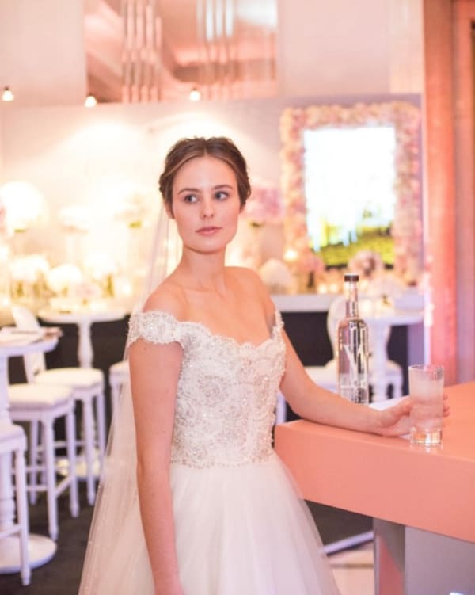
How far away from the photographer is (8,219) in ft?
18.6

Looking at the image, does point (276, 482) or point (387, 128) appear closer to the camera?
point (276, 482)

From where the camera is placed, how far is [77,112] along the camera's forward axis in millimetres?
5879

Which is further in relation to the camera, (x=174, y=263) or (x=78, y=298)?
(x=78, y=298)

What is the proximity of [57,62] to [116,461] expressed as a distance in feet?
15.1

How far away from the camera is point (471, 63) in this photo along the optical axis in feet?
19.8

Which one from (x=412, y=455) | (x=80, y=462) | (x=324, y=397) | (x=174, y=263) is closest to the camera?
(x=412, y=455)

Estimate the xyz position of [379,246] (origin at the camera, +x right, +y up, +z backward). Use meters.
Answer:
(0.89, 0.32, -5.55)

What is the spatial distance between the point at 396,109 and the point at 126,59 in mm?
1881

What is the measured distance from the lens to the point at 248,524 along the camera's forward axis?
1.72 meters

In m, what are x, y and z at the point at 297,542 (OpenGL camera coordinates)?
(0.12, -0.50, -1.81)

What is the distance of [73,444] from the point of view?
15.1ft

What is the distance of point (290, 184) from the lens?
18.5ft

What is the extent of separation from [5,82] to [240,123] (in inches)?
68.4

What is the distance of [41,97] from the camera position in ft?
20.3

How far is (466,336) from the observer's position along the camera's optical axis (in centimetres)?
618

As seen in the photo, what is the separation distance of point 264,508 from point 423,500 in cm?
35

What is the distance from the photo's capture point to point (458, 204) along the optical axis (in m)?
6.11

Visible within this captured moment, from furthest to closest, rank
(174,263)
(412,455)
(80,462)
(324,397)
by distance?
(80,462) → (174,263) → (324,397) → (412,455)

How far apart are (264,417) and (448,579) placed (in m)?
0.47

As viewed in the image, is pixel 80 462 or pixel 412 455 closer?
pixel 412 455

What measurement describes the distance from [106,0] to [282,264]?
222cm

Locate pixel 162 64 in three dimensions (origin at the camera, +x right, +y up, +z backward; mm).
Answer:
(-510, 1587, -6074)
